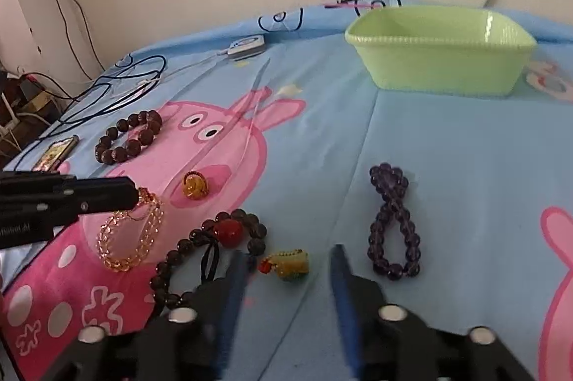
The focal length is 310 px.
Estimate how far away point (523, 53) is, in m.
0.167
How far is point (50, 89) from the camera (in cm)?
62.7
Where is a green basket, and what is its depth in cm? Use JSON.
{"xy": [434, 49], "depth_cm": 20.1}
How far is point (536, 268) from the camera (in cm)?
10.6
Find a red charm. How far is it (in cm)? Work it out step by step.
Pixel: (227, 230)
Opposite edges: (221, 220), (239, 244)
Apparent size = √((239 − 221)² + (244 − 220)²) = 30 px
Physical size ≈ 1.7 cm
Depth = focal length × physical size / apparent size = 310 × 1.7 / 30 = 17.6 cm
